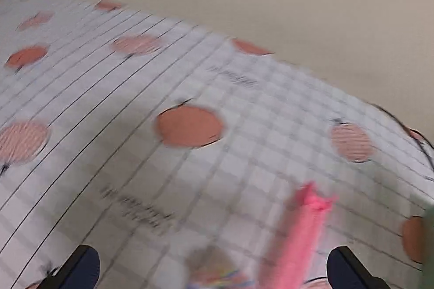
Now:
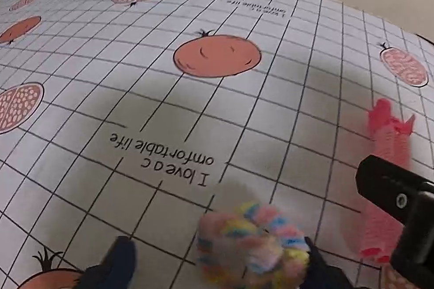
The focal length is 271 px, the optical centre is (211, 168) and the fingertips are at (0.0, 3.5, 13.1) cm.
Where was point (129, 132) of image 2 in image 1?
[115, 186]
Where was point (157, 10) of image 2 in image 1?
[149, 69]
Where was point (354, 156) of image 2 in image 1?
[280, 223]
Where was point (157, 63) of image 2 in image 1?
[142, 125]
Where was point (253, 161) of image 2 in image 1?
[202, 221]
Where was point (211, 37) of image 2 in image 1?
[187, 107]
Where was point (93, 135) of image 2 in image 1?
[88, 183]
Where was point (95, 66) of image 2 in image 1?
[94, 119]
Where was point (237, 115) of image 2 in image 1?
[197, 182]
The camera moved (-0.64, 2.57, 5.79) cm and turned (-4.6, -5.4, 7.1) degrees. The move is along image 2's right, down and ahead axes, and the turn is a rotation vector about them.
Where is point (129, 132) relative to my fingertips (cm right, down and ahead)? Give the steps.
Match in image 1: (115, 186)
Lens distortion: small
With the camera's turn undone = (115, 186) rotated by (4.6, 5.4, -7.1) degrees = (145, 174)
Shift in y = 174 - 132 = 42 px
Pixels from centre = 174 - 168 = 6 px
Depth = (focal length · move down - pixels from centre · move ahead) / shift = (271 · 2.57 - 6 · 5.79) / 42 = (696.47 - 34.74) / 42 = 661.73 / 42 = 15.8 cm
Right of the camera ≈ -5.0 cm
Down from the camera ≈ -2.1 cm
From the fingertips = (right, down, depth) - fingertips = (-5.0, -2.1, 15.8) - (0.0, 3.5, 13.1) = (-5.0, -5.6, 2.7) cm
Between the fingers? no
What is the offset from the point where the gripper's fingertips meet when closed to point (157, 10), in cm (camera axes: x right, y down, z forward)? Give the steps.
Match in image 1: (149, 69)
Lens distortion: too large to triangulate
Depth ≈ 23.1 cm
Right of the camera ≈ -5.3 cm
Down from the camera ≈ -15.6 cm
From the fingertips = (right, down, depth) - fingertips = (-5.3, -15.6, 23.1) - (0.0, 3.5, 13.1) = (-5.3, -19.1, 10.0) cm
Between the fingers? no
